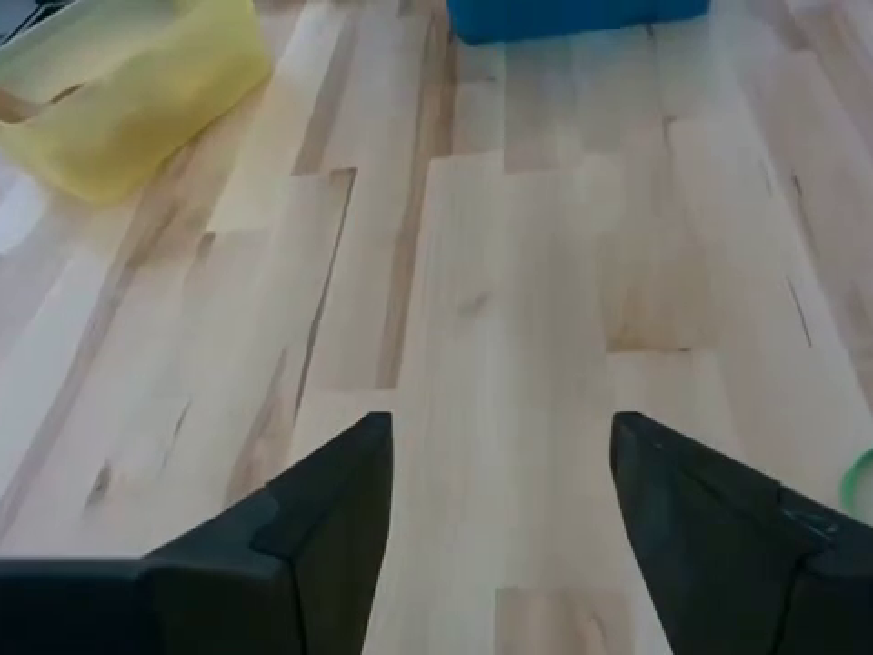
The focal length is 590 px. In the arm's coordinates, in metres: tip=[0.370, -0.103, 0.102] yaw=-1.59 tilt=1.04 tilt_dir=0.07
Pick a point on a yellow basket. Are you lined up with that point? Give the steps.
Yellow basket: pixel (104, 88)
Spot straight below the gripper: (533, 598)
Gap right in the image ≈ -0.229 m
Gap up in the image ≈ 0.284 m
Image right, in the arm's axes = (cos(yaw), sin(yaw)) = (cos(-1.59), sin(-1.59)) = (-0.019, -1.000)
Image up, in the arm's axes = (-sin(yaw), cos(yaw)) = (1.000, -0.019)
Move = gap right × image right + gap up × image up = -0.229 × (-0.019, -1.000) + 0.284 × (1.000, -0.019) = (0.288, 0.224) m
New position = tip + move = (0.370, -0.103) + (0.288, 0.224) = (0.658, 0.121) m
Length of the move = √(0.288² + 0.224²) = 0.365 m
Lined up (within 0.02 m)? 0.365 ≥ 0.02, so no
